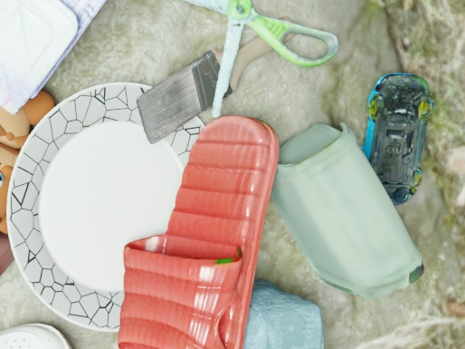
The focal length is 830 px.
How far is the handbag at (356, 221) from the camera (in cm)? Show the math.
Opposite edges: (294, 135), (386, 295)
Physical size across the view ≈ 14.1 cm
Size in the image = sqrt((386 - 294)^2 + (295 - 135)^2) = 185 px
Depth = focal length * physical size / size in the image = 830 * 14.1 / 185 = 63.3 cm
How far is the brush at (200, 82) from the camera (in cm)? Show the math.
Opposite edges: (142, 124), (266, 43)
Physical size across the view ≈ 11.4 cm
Size in the image = sqrt((266 - 142)^2 + (124 - 43)^2) = 148 px
Depth = focal length * physical size / size in the image = 830 * 11.4 / 148 = 63.9 cm
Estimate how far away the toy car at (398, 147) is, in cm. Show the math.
Opposite edges: (415, 74), (394, 204)
Physical size across the view ≈ 10.5 cm
Size in the image = sqrt((415 - 394)^2 + (204 - 74)^2) = 132 px
Depth = focal length * physical size / size in the image = 830 * 10.5 / 132 = 66.0 cm
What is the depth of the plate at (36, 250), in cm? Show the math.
Opposite edges: (143, 84), (48, 308)
Physical size across the view ≈ 18.7 cm
Size in the image = sqrt((143 - 48)^2 + (308 - 84)^2) = 243 px
Depth = focal length * physical size / size in the image = 830 * 18.7 / 243 = 63.9 cm
